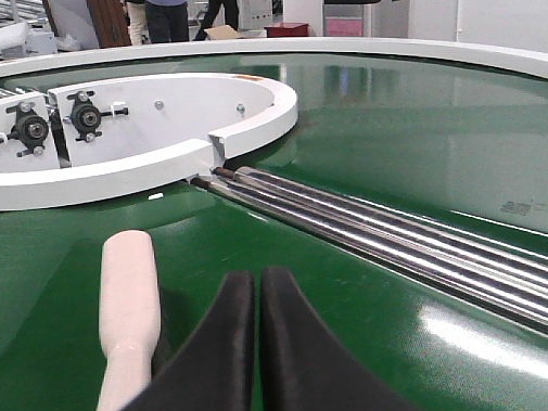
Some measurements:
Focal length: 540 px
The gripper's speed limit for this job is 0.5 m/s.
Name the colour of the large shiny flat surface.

Dark green

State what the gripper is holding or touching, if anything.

Nothing

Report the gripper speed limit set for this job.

The gripper speed limit is 0.5 m/s.

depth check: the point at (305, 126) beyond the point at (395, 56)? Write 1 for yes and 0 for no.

0

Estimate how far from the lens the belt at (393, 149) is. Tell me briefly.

Estimated at 742 millimeters.

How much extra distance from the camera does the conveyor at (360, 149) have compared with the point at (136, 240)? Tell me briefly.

by 337 millimeters

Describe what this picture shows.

A shiny green surface with white curved side rails and a strip of parallel metal bars runs through the view, with a pale rounded object at the lower left, dark gripper fingers at the bottom and people standing in the background.

